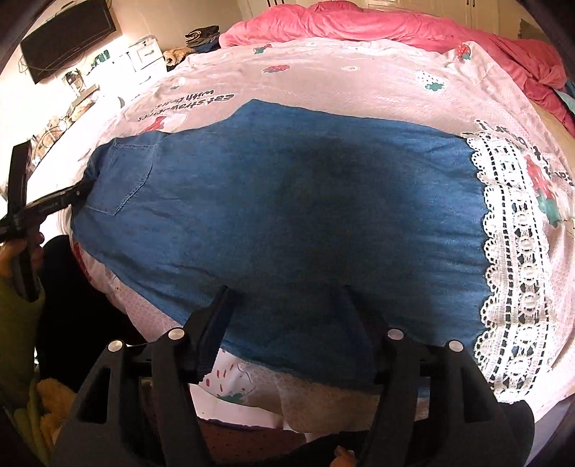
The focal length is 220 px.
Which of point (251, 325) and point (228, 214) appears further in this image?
point (228, 214)

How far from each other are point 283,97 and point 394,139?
18.4cm

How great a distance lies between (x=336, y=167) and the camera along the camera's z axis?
147 mm

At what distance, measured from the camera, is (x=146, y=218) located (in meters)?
0.17

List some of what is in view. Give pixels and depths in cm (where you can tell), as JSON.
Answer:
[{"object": "back pocket", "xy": [126, 172], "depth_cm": 20.6}, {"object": "dresser", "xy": [144, 58]}, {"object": "wall TV", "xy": [68, 36]}]

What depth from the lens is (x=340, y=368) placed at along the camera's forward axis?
0.09m

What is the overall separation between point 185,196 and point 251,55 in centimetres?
55.4

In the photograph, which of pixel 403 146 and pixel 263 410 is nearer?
pixel 263 410

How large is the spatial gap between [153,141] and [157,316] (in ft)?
0.69

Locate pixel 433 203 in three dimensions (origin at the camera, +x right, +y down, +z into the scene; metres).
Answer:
(0.096, -0.022, 0.120)

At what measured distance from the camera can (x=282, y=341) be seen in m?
0.10

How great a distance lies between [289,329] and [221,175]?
0.412 feet

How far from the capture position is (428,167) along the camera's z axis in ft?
0.43

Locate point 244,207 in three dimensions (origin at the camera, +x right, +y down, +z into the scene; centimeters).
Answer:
(-2.8, -2.0, 14.6)

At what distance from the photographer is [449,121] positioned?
0.588 ft

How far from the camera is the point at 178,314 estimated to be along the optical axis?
4.80 inches

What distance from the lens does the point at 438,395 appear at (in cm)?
4.6
